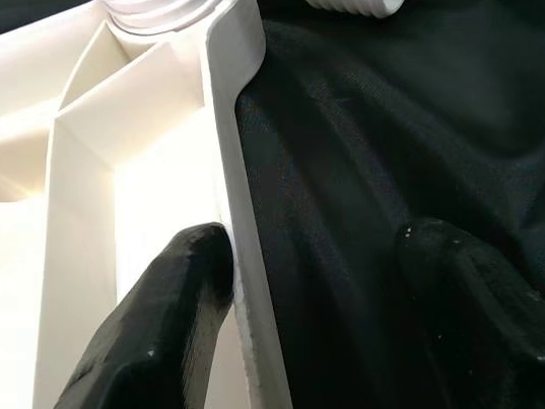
Q: The surface at (x=258, y=355) — depth?
A) 0.040 meters
B) 0.087 meters
A: B
Q: Estimate the distance between the camera and the surface at (x=484, y=281).
A) 0.007 meters
B) 0.031 meters
C) 0.014 meters
D) 0.066 meters
A: D
Q: How far is the surface at (x=470, y=246) from me, looking through this camera?
A) 0.074 meters
B) 0.146 meters
A: A
Q: Can you tell how far the surface at (x=276, y=256) is from the camera?
A) 0.500 meters
B) 0.256 meters
C) 0.978 meters
D) 0.131 meters
A: D
Q: Find the real distance, not the image one, between the surface at (x=276, y=256) and the surface at (x=103, y=134).
A) 0.014 meters
B) 0.046 meters
C) 0.025 meters
D) 0.083 meters
A: D
